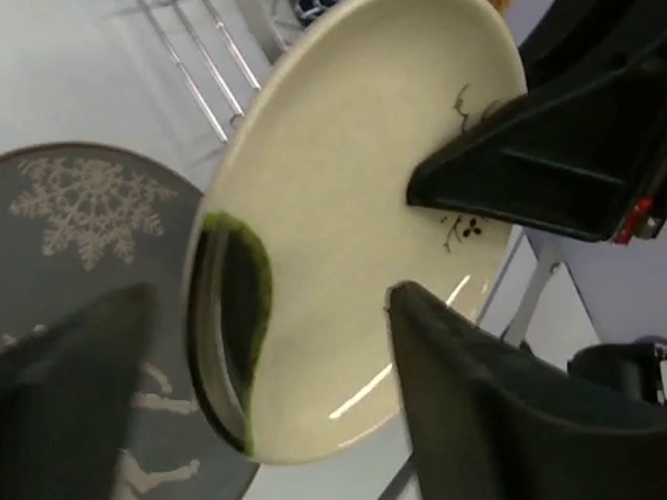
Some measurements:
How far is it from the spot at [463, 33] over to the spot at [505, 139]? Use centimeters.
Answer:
4.3 centimeters.
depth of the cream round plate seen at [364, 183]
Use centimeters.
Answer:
19.2 centimeters.
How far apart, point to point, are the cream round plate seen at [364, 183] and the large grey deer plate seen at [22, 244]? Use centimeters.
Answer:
18.3 centimeters.
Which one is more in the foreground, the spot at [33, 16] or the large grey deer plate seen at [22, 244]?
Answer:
The large grey deer plate seen at [22, 244].
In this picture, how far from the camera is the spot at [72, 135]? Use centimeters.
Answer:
32.8 centimeters.
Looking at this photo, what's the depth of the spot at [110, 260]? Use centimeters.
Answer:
31.8 centimeters.
